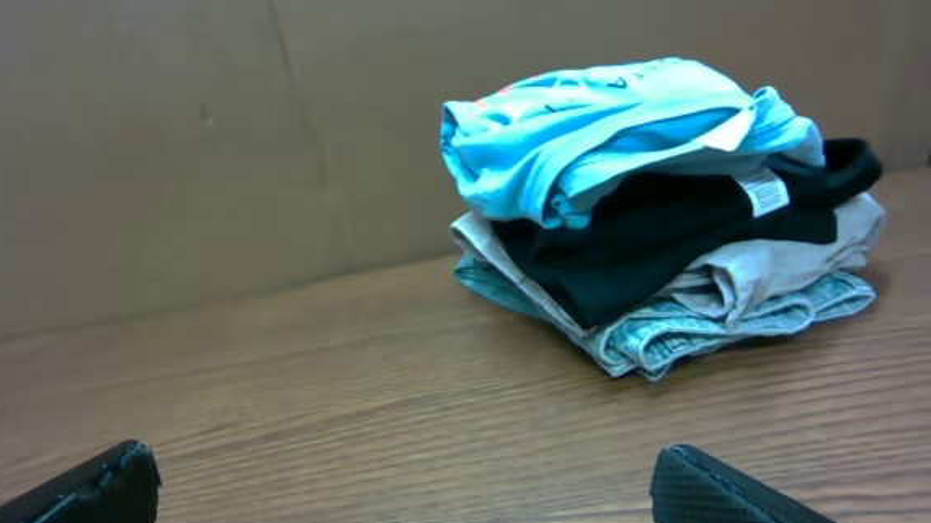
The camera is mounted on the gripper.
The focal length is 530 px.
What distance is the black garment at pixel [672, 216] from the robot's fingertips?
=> Around 30 cm, I'd say.
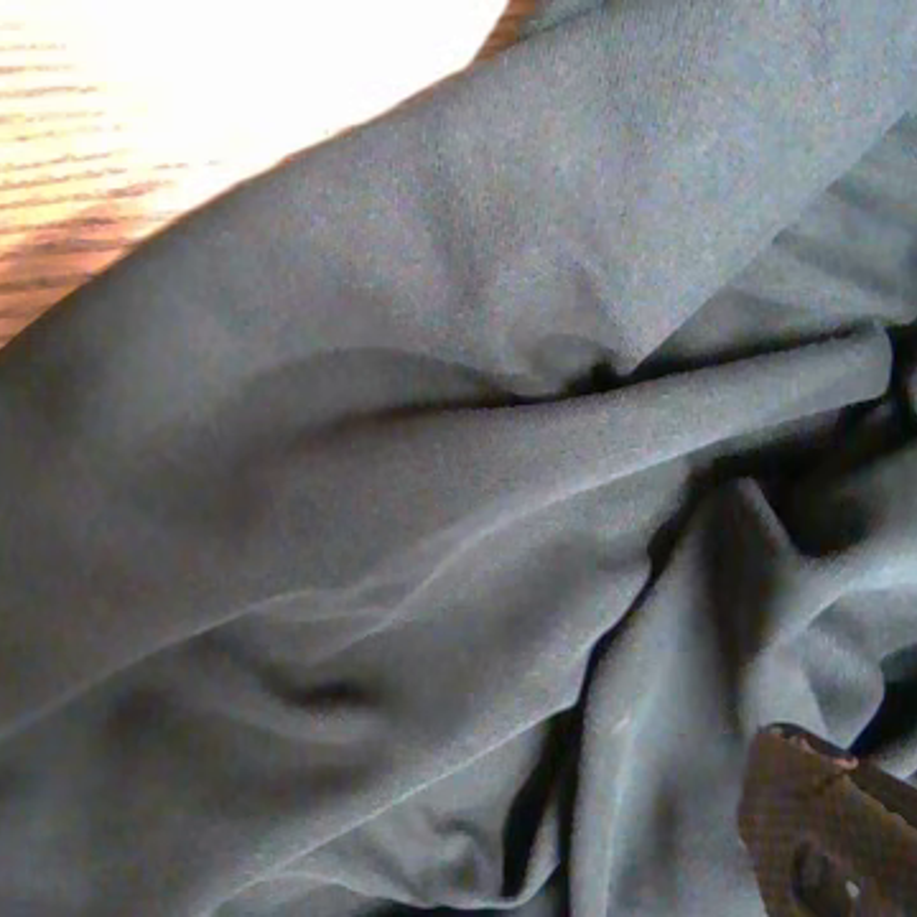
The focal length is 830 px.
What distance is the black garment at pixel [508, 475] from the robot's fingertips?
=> Around 9 cm, I'd say.
